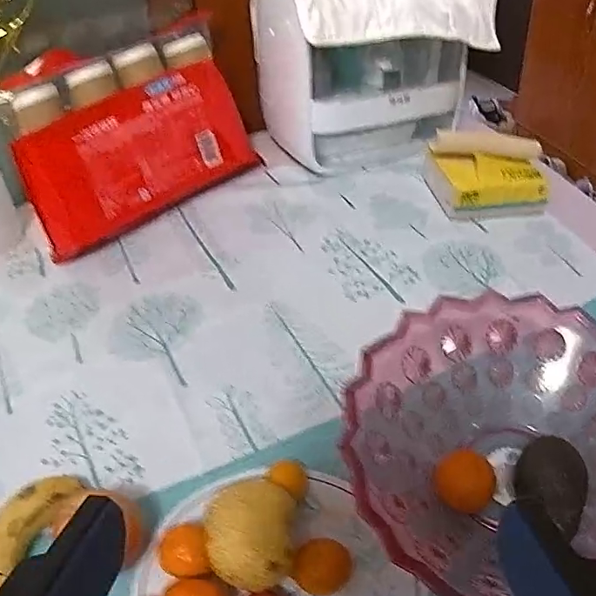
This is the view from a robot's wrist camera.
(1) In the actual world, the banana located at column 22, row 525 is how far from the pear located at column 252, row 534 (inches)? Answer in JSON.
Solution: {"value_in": 7.3}
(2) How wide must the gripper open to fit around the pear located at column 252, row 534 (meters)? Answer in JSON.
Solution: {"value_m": 0.056}
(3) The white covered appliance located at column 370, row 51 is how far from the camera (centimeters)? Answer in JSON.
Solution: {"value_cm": 56.0}
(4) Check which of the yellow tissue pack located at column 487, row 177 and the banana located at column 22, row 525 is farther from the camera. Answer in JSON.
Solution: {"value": "yellow tissue pack"}
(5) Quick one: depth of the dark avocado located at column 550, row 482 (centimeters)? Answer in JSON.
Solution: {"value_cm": 33.0}
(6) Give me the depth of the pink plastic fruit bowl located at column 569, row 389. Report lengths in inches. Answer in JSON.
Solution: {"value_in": 16.2}
